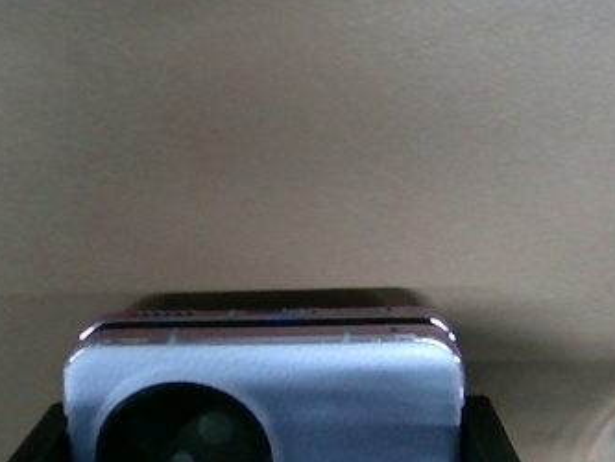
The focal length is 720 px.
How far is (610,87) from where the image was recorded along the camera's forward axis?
0.435ft

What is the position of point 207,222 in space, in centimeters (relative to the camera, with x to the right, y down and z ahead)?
(-2.0, -0.2, 14.3)

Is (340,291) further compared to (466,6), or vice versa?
(340,291)

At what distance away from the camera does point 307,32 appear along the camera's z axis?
0.128m

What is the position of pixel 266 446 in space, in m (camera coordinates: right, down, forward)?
(-0.007, 0.039, 0.134)

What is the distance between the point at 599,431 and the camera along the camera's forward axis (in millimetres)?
165

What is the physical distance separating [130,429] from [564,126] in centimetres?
9.9

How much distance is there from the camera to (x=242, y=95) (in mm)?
132

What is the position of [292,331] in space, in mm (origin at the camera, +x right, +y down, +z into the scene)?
(-3, 18, 135)

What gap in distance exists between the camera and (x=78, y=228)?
0.143 m

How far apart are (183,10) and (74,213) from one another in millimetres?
46

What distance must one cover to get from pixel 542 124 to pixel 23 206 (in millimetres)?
102

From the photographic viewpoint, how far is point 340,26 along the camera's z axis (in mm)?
128

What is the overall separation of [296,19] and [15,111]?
0.056 m

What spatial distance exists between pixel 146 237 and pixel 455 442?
0.232 feet

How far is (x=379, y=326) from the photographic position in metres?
0.137

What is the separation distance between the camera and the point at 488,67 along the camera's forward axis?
0.429 feet

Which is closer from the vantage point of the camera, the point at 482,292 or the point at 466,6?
the point at 466,6

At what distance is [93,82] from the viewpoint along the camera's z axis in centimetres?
13.1

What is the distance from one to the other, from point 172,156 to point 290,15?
3.5 centimetres
